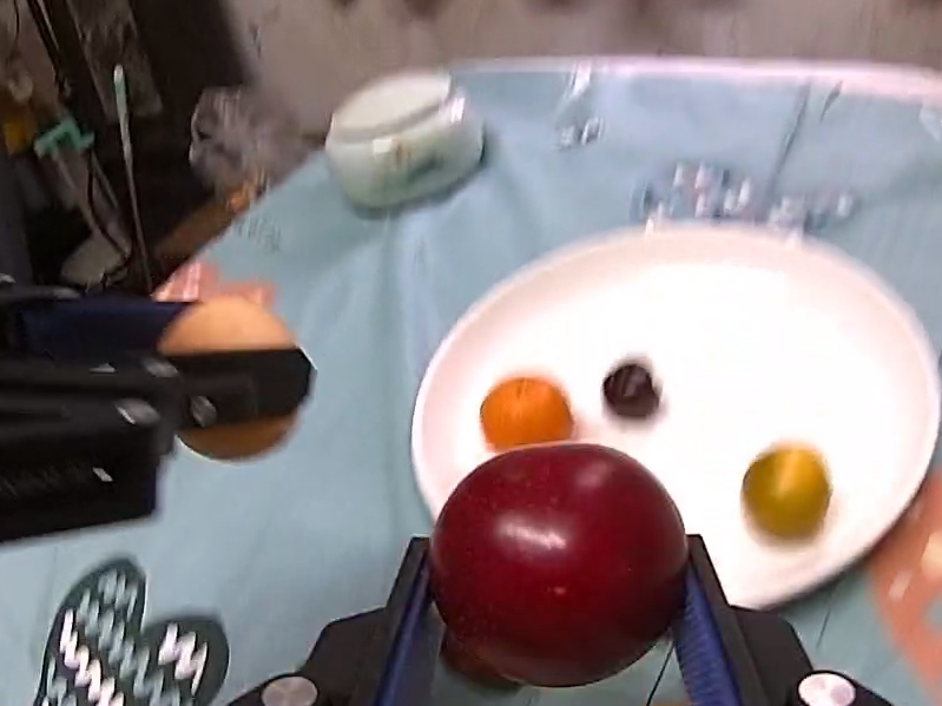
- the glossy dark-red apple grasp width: 3.8 cm
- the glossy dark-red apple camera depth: 9.6 cm
